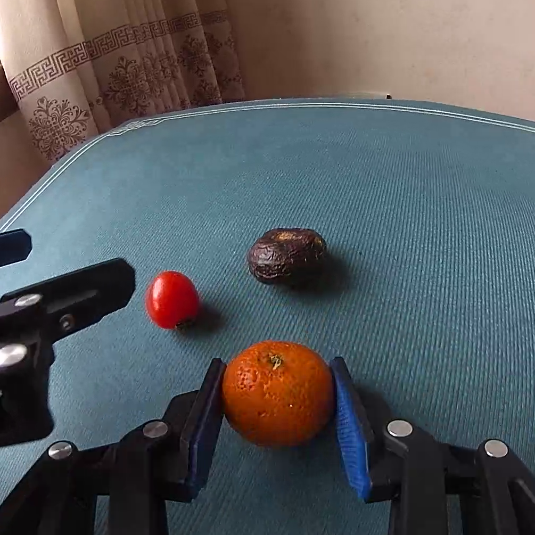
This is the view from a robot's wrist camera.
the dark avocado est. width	3.7 cm
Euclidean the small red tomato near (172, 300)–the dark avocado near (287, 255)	5.8 cm
